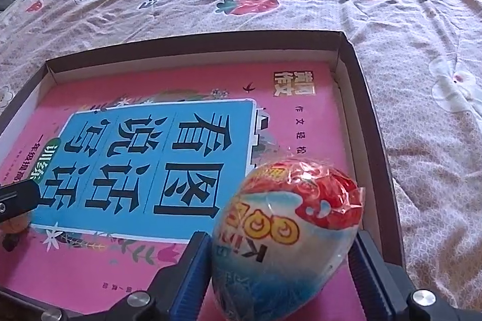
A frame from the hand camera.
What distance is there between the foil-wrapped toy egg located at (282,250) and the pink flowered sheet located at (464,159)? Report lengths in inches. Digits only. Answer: 6.2
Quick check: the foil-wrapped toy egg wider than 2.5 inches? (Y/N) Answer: N
